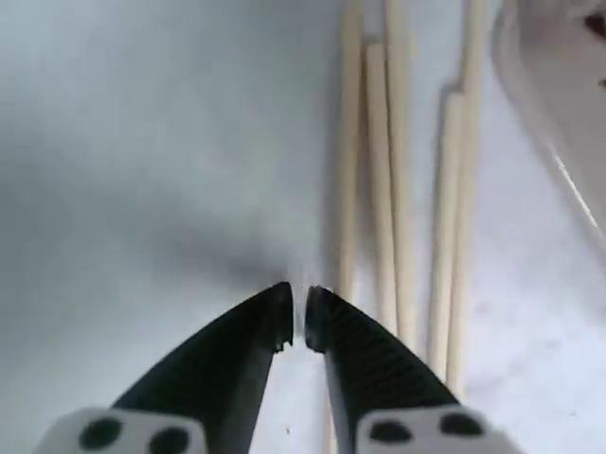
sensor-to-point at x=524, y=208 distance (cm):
14.8
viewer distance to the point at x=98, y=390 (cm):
14.1
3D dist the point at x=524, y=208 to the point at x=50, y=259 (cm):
15.5
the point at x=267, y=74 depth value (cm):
13.1
